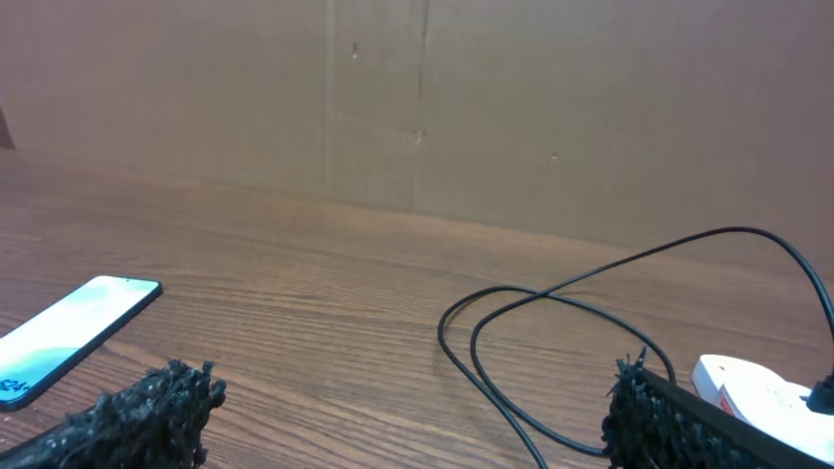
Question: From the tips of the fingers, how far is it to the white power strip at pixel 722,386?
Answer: 30.3cm

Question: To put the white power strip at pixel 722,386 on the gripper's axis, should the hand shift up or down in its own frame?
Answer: down

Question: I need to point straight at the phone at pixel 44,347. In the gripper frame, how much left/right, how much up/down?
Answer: 30.2cm to the left; 15.6cm down

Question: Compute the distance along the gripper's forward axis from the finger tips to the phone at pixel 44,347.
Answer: 19.8cm

